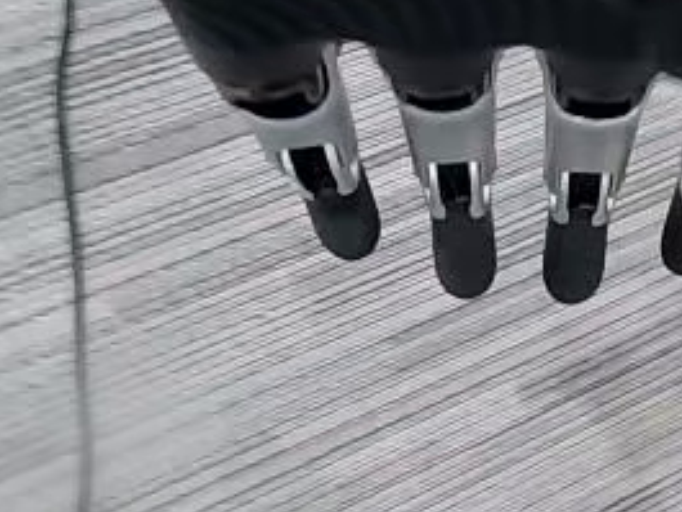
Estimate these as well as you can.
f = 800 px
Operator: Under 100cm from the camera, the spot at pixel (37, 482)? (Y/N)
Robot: Y
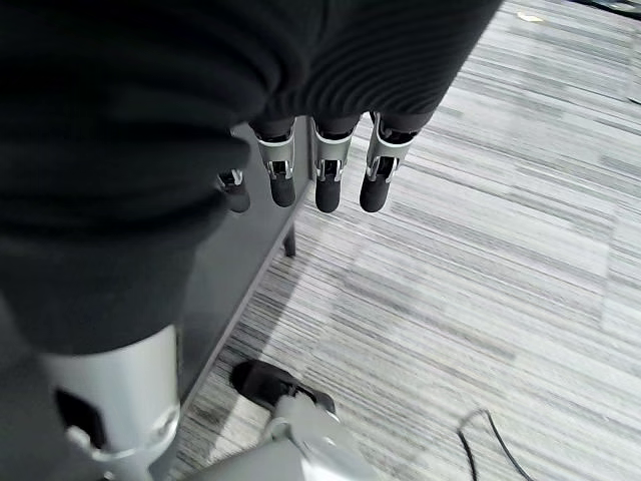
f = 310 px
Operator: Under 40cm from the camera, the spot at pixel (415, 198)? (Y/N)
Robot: N
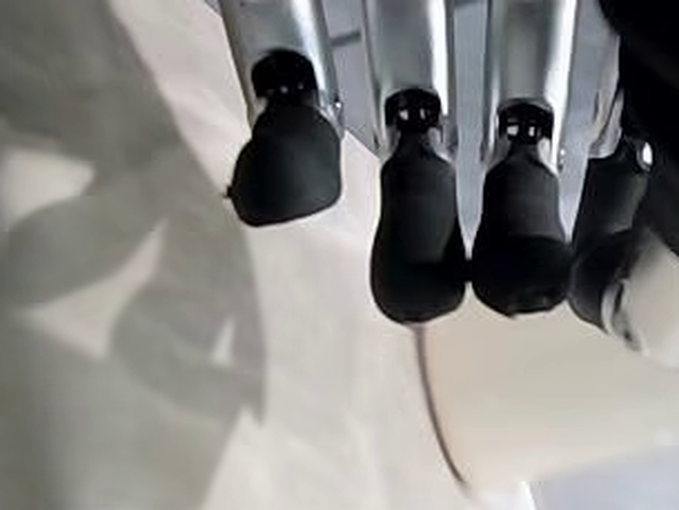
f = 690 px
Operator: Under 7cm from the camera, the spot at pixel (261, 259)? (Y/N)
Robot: N
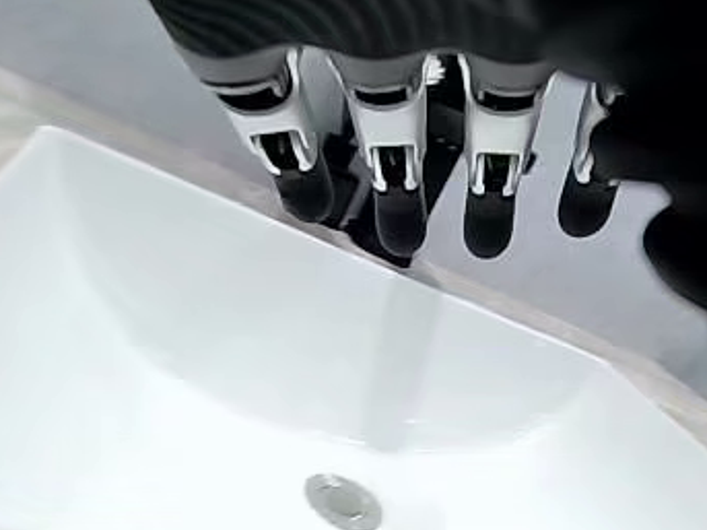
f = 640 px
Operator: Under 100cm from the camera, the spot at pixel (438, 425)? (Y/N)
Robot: Y
